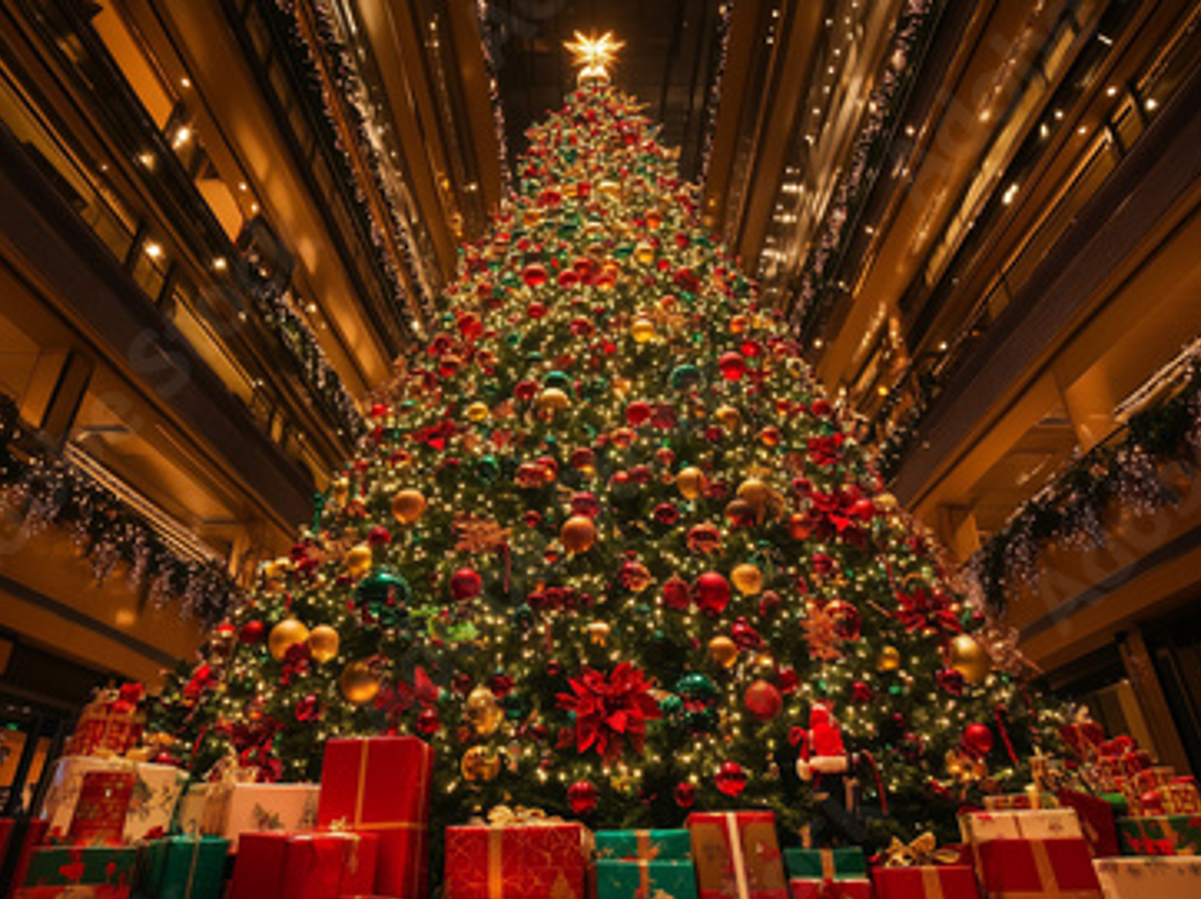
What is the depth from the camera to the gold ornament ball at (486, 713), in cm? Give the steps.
Opposite edges: (471, 691), (495, 731)
True size across the view: about 19.2 cm
Size in pixels = sqrt((495 - 471)^2 + (731 - 691)^2) = 47 px
Focal length: about 710 px
Distance = focal length * true size / size in pixels = 710 * 19.2 / 47 = 290.0 cm
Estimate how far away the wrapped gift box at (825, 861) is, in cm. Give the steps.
Opposite edges: (783, 864), (866, 863)
True size across the view: about 28.2 cm
Size in pixels = sqrt((866 - 783)^2 + (864 - 863)^2) = 83 px
Distance = focal length * true size / size in pixels = 710 * 28.2 / 83 = 241.2 cm
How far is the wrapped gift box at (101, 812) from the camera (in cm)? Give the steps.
Opposite edges: (109, 769), (94, 845)
True size across the view: about 21.8 cm
Size in pixels = sqrt((109 - 94)^2 + (845 - 769)^2) = 77 px
Distance = focal length * true size / size in pixels = 710 * 21.8 / 77 = 201.0 cm
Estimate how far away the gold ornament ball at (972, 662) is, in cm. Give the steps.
Opposite edges: (969, 634), (969, 684)
True size across the view: about 22.6 cm
Size in pixels = 684 - 634 = 50 px
Distance = focal length * true size / size in pixels = 710 * 22.6 / 50 = 320.9 cm
